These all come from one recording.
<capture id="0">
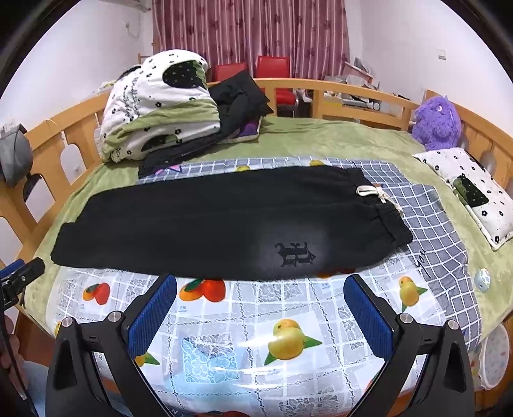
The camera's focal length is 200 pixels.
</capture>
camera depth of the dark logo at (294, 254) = 13.9 inches
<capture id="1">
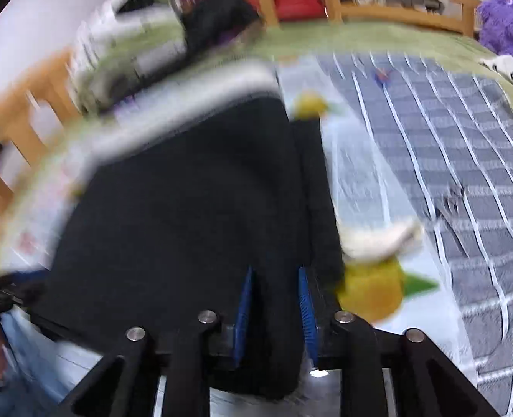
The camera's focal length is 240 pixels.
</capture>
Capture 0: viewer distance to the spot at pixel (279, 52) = 65.9 inches
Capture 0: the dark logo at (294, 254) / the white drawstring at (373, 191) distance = 10.8 inches
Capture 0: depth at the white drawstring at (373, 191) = 17.3 inches
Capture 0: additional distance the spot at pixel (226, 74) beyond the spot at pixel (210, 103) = 43.8 inches
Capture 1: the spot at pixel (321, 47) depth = 20.9 inches
